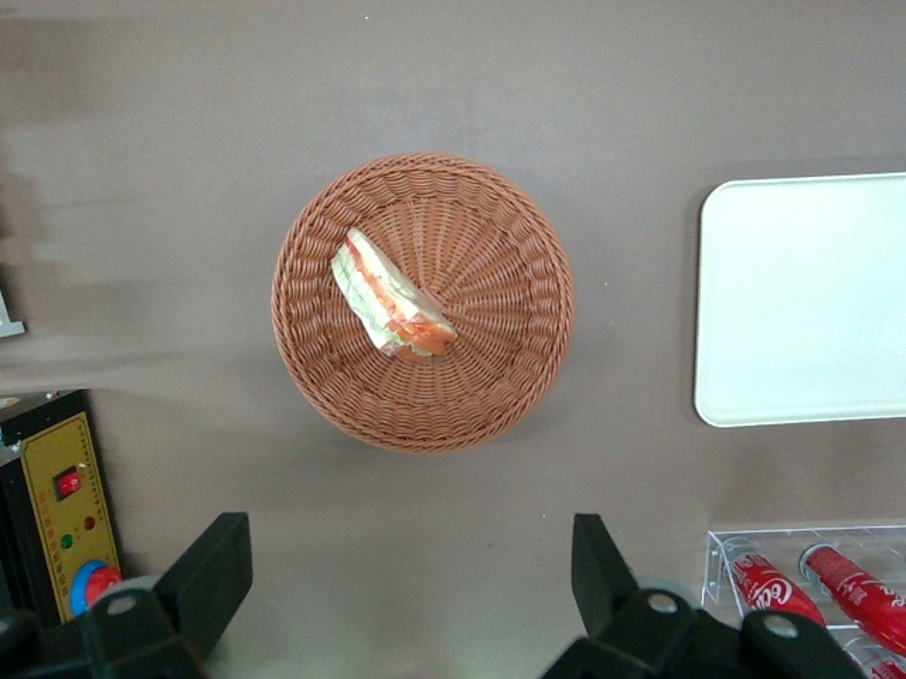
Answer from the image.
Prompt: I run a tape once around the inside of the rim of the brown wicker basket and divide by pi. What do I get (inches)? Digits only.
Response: 10.8

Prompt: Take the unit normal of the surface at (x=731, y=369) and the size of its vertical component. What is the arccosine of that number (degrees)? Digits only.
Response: 0

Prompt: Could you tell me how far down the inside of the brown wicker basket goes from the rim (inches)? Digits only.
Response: 1.8

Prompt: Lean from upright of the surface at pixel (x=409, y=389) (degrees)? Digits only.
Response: 86

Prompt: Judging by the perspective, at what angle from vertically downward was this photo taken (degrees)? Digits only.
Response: 10

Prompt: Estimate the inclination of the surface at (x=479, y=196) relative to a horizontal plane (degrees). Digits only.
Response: 59

